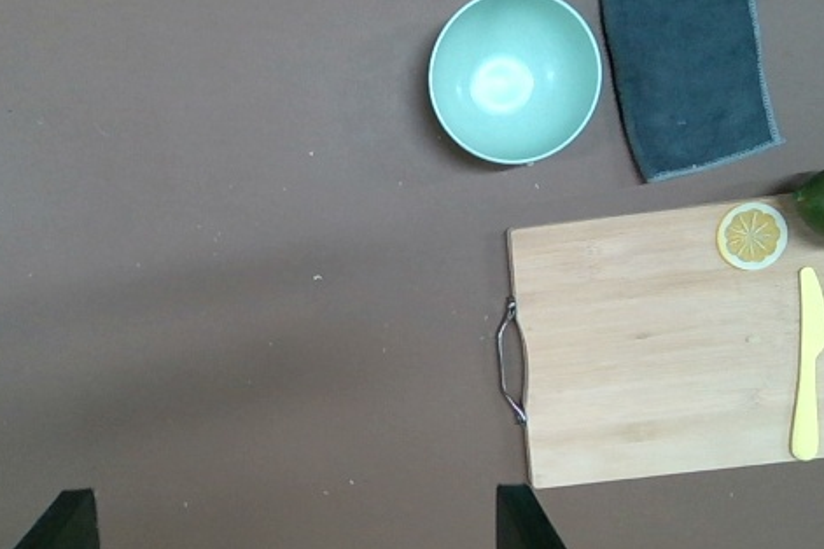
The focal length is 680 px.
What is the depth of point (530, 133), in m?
0.56
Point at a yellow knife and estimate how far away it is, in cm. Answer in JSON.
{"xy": [807, 362], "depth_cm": 58.7}
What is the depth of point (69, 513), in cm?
13.5
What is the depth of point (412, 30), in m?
0.57
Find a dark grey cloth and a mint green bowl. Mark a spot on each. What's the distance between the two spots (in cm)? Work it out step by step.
Dark grey cloth: at (684, 20), depth ≈ 55.9 cm
Mint green bowl: at (515, 76), depth ≈ 56.2 cm
Difference across the image ≈ 14.9 cm
Depth difference = 56.2 − 55.9 = 0.3 cm
Total distance = √(difference across the image² + depth difference²) = √(14.9² + 0.3²) = 14.9 cm
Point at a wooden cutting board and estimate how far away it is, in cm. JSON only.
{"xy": [681, 347], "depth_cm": 59.0}
